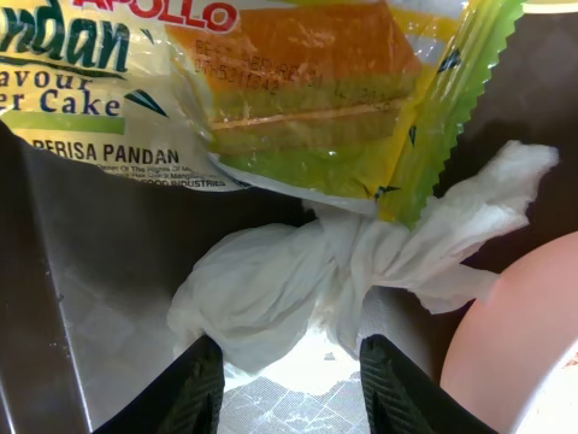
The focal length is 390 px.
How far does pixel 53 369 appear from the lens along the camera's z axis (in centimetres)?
11.3

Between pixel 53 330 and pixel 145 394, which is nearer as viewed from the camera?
pixel 145 394

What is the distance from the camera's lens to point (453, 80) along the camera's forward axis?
8.3 centimetres

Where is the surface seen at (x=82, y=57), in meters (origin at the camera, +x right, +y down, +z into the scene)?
(-0.044, -0.034, 0.083)

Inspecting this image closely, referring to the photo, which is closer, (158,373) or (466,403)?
(466,403)

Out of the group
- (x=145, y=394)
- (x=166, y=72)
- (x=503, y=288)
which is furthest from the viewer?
(x=503, y=288)

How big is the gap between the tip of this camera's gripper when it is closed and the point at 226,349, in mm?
15

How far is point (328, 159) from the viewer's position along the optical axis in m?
0.089

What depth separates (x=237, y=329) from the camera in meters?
0.098

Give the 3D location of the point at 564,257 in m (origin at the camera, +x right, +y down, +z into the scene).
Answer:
(0.068, 0.010, 0.096)

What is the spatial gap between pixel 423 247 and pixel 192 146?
0.060 m

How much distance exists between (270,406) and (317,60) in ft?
0.330

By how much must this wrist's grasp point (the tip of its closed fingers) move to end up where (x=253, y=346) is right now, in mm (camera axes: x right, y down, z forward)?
(-8, -2, 3)

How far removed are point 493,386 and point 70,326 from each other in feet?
0.362

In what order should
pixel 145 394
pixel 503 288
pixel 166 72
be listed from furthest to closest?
pixel 503 288 > pixel 166 72 > pixel 145 394

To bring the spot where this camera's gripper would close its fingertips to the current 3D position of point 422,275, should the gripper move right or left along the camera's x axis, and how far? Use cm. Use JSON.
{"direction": "right", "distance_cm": 3.5}

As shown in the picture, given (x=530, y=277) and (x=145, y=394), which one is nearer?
(x=145, y=394)

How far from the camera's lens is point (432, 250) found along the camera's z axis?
0.096m

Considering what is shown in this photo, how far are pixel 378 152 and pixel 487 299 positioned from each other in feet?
0.179

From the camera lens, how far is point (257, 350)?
0.098m

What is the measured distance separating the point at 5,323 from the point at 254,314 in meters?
0.071

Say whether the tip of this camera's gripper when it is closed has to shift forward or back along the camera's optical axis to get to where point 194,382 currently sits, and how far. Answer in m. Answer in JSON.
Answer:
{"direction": "back", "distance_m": 0.023}

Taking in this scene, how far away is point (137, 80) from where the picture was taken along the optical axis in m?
0.085

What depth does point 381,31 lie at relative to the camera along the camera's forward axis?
82 mm

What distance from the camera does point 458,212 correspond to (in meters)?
0.095

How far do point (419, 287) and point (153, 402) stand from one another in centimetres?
7.1

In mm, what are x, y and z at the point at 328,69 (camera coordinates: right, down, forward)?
(8, -32, 84)
